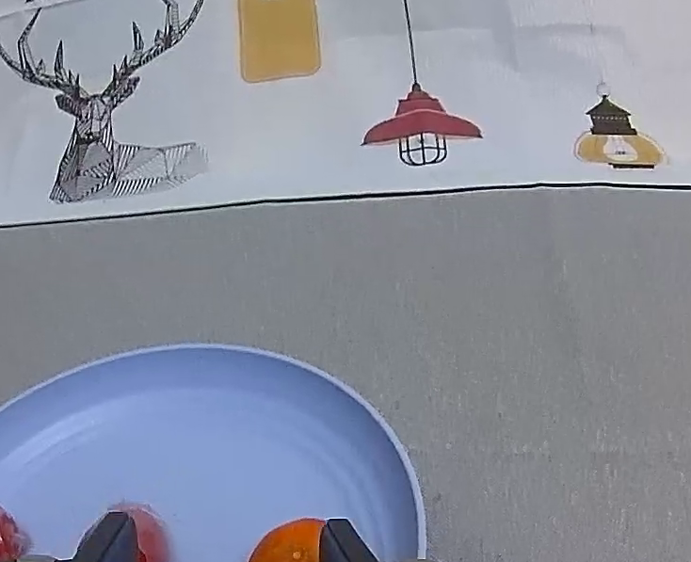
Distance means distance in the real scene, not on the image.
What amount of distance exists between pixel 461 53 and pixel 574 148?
0.355 ft

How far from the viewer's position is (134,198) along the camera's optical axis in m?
0.47

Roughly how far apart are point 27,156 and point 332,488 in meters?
0.42

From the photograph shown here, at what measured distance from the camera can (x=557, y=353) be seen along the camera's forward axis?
0.993 ft

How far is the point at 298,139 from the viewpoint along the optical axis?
48.8 centimetres

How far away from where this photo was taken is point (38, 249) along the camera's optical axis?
1.419ft

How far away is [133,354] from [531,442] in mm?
169

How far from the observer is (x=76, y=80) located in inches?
21.31

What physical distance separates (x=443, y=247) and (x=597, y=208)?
101 mm

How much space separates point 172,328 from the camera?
346mm

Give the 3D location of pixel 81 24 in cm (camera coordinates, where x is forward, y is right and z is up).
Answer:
(53.6, -21.3, 22.2)

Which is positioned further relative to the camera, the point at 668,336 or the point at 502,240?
the point at 502,240

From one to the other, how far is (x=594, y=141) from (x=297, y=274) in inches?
9.11

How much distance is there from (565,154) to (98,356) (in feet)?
1.04

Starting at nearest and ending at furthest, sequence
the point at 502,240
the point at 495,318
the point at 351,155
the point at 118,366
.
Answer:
the point at 118,366, the point at 495,318, the point at 502,240, the point at 351,155

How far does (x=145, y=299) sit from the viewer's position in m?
0.37

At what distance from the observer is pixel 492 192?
16.67 inches

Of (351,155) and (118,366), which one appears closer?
(118,366)

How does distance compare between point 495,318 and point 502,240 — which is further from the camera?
point 502,240

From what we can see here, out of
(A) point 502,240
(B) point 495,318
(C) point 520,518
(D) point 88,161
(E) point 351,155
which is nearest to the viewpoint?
(C) point 520,518

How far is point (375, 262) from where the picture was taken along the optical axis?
1.233 feet

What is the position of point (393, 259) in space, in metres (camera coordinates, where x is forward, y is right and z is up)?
(0.376, 0.026, 0.012)

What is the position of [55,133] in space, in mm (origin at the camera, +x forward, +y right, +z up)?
(532, -232, 126)
